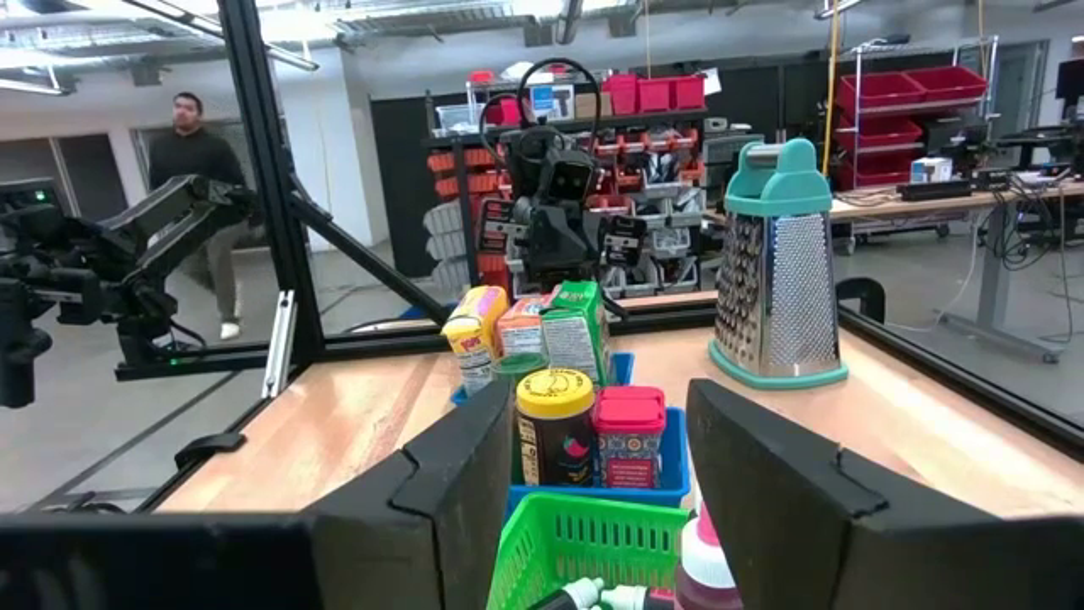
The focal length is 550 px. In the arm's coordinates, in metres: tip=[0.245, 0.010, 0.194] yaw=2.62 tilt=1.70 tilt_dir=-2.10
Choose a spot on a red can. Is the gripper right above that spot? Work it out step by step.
Red can: at (630, 405)
Where the gripper would land: below the picture
Offset right in the picture ≈ 0.035 m
Offset up in the picture ≈ 0.239 m
Picture right, in the arm's axes = (cos(yaw), sin(yaw)) = (cos(2.62), sin(2.62)) = (-0.867, 0.498)
Picture up, in the arm's axes = (-sin(yaw), cos(yaw)) = (-0.498, -0.867)
Move = offset right × picture right + offset up × picture up = 0.035 × (-0.867, 0.498) + 0.239 × (-0.498, -0.867) = (-0.149, -0.190) m
Goal = tip + move = (0.245, 0.010) + (-0.149, -0.190) = (0.096, -0.180) m
Distance to move = √((-0.149)² + (-0.190)²) = 0.241 m
Lined up (within 0.02 m)? 0.241 ≥ 0.02, so no
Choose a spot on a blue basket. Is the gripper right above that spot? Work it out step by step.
Blue basket: at (622, 358)
Where the gripper would land: below the picture
Offset right in the picture ≈ 0.050 m
Offset up in the picture ≈ 0.412 m
Picture right, in the arm's axes = (cos(yaw), sin(yaw)) = (cos(2.62), sin(2.62)) = (-0.867, 0.498)
Picture up, in the arm's axes = (-sin(yaw), cos(yaw)) = (-0.498, -0.867)
Move = offset right × picture right + offset up × picture up = 0.050 × (-0.867, 0.498) + 0.412 × (-0.498, -0.867) = (-0.249, -0.332) m
Goal = tip + move = (0.245, 0.010) + (-0.249, -0.332) = (-0.004, -0.322) m
Distance to move = √((-0.249)² + (-0.332)²) = 0.415 m
Lined up (within 0.02 m)? 0.415 ≥ 0.02, so no
